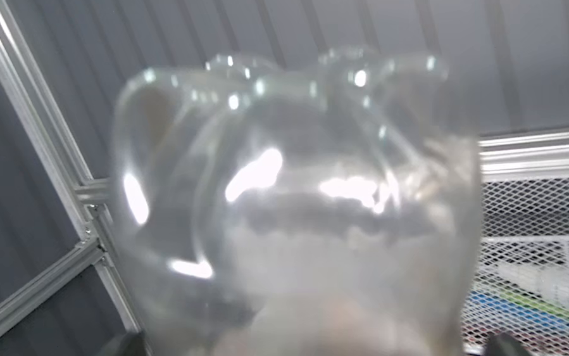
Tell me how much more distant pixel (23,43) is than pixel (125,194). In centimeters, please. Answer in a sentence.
The additional distance from the camera to pixel (23,43), beyond pixel (125,194), is 61.5 centimetres.

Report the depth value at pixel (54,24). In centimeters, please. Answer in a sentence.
The range from the camera to pixel (54,24) is 65.1 centimetres.

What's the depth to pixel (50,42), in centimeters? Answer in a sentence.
The camera is separated from pixel (50,42) by 67.4 centimetres.

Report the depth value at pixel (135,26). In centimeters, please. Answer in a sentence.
Along the camera's viewing axis, pixel (135,26) is 56.6 centimetres out.

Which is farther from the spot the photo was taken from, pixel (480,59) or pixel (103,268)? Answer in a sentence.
Between pixel (480,59) and pixel (103,268), the more distant from the lens is pixel (103,268).

